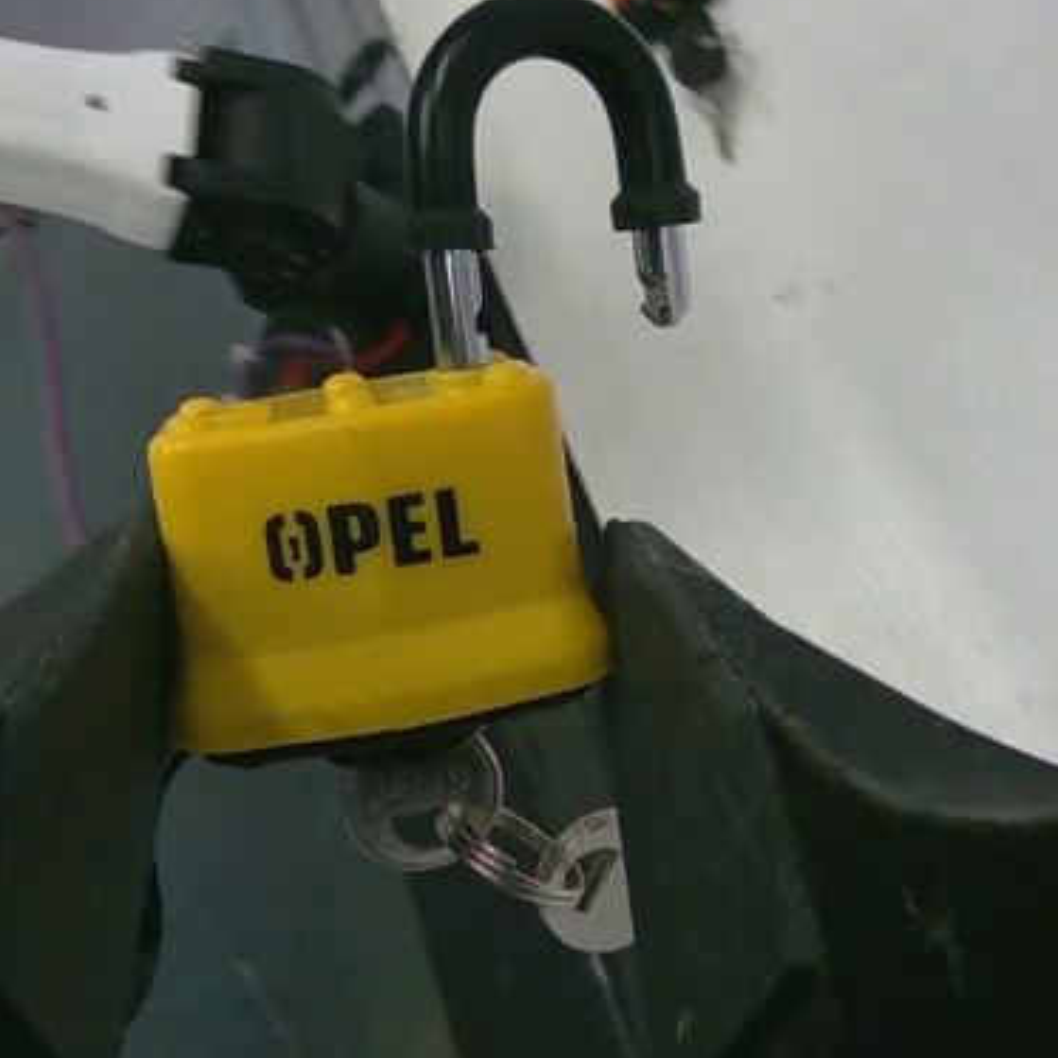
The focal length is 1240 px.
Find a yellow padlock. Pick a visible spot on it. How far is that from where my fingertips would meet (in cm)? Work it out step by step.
Where the fingertips would meet: at (391, 535), depth ≈ 14.9 cm
Yellow padlock: at (387, 614), depth ≈ 12.8 cm
Forward = object depth − fingertip depth = 12.8 − 14.9 = -2.1 cm
Right of the fingertips ≈ 0.0 cm
Down from the fingertips ≈ 0.6 cm
Distance = √(forward² + right² + down²) = √((-2.1)² + 0.0² + 0.6²) = 2.2 cm
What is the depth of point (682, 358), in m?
0.49
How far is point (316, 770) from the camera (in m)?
0.54
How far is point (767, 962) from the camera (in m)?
0.08
